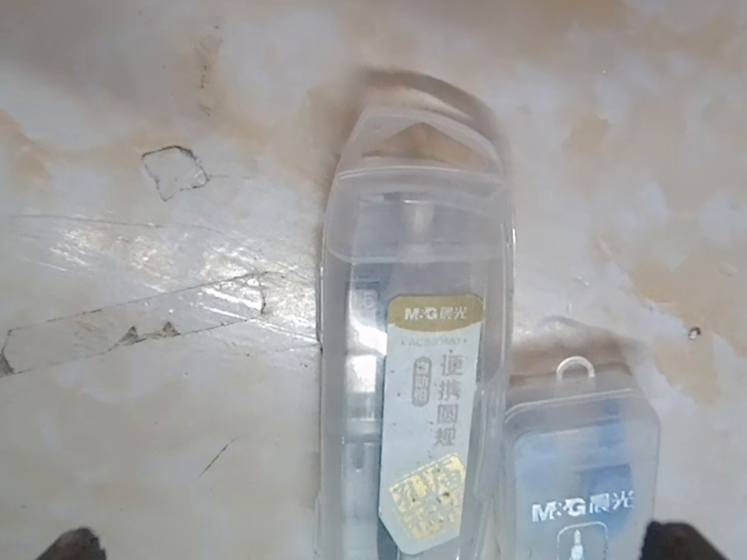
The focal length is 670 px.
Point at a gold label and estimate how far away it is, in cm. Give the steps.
Location: (413, 420)
Opposite edges: (383, 419), (471, 427)
Size in the image = sqrt((471 - 383)^2 + (427 - 419)^2) = 88 px
True size ≈ 2.2 cm
Distance = focal length * true size / size in the image = 670 * 2.2 / 88 = 16.8 cm
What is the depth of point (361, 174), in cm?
15.2
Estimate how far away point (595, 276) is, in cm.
17.0
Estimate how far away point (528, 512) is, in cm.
17.9
